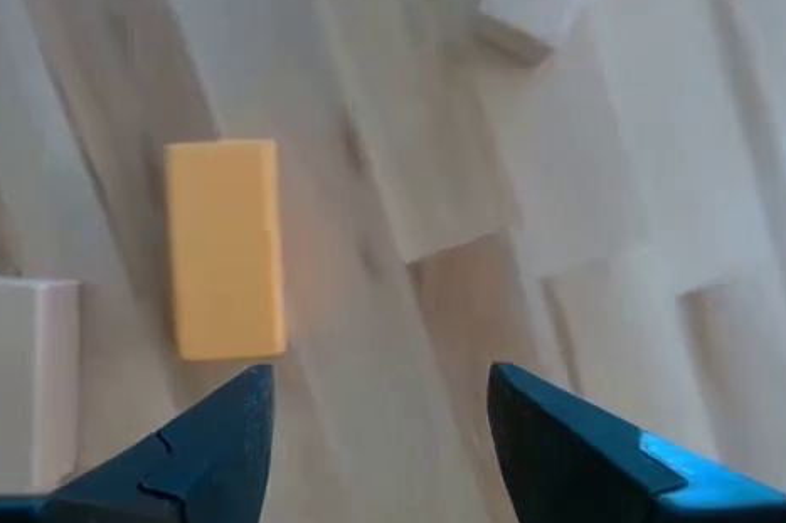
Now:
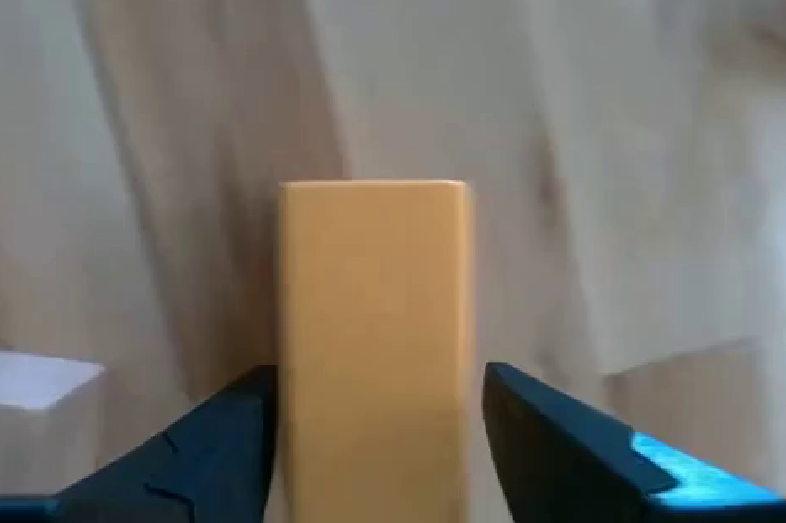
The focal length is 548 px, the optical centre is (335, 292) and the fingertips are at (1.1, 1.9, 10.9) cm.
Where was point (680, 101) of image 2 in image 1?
[432, 80]
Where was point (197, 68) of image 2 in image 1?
[119, 82]
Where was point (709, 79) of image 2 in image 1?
[448, 66]
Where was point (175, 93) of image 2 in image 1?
[107, 100]
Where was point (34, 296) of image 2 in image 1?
[32, 237]
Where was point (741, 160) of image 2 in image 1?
[477, 115]
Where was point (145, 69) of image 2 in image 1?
[87, 86]
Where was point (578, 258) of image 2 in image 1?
[378, 183]
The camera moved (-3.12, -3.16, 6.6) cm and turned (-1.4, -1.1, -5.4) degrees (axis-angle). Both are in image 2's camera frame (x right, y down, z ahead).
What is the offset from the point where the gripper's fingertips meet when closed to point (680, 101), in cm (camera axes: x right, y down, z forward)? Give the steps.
Same point in image 1: (432, 80)
Lens distortion: small
Corrected for the turn = (432, 80) rotated by (1.4, 1.1, 5.4) degrees = (464, 74)
Shift in x = 464 - 680 = -216 px
Pixels from centre = 464 - 335 = 129 px
Depth = (focal length × move right - pixels from centre × move ahead) / shift = (548 × (-3.12) - 129 × 6.6) / (-216) = (-1709.76 - 851.4) / (-216) = -2561.16 / (-216) = 11.9 cm
Right of the camera = (x - centre x) × depth / focal length = (680 - 335) × 11.9 / 548 = 7.5 cm
Down from the camera = (y - centre y) × depth / focal length = (101 - 292) × 11.9 / 548 = -4.1 cm
Offset = (right, down, depth) - fingertips = (7.5, -4.1, 11.9) - (1.1, 1.9, 10.9) = (6.4, -6.0, 1.0) cm
Would closing now pinch that exact spot? no
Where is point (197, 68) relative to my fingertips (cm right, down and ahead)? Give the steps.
Same point in image 1: (119, 82)
Lens distortion: small
Corrected for the turn = (119, 82) rotated by (1.4, 1.1, 5.4) degrees = (150, 49)
Shift in x = 150 - 197 = -47 px
Pixels from centre = 150 - 335 = -185 px
Depth = (focal length × move right - pixels from centre × move ahead) / shift = (548 × (-3.12) - (-185) × 6.6) / (-47) = (-1709.76 - (-1221)) / (-47) = -488.76 / (-47) = 10.4 cm
Right of the camera = (x - centre x) × depth / focal length = (197 - 335) × 10.4 / 548 = -2.6 cm
Down from the camera = (y - centre y) × depth / focal length = (68 - 292) × 10.4 / 548 = -4.3 cm
Offset = (right, down, depth) - fingertips = (-2.6, -4.3, 10.4) - (1.1, 1.9, 10.9) = (-3.7, -6.2, -0.5) cm
Would closing now pinch that exact spot? no
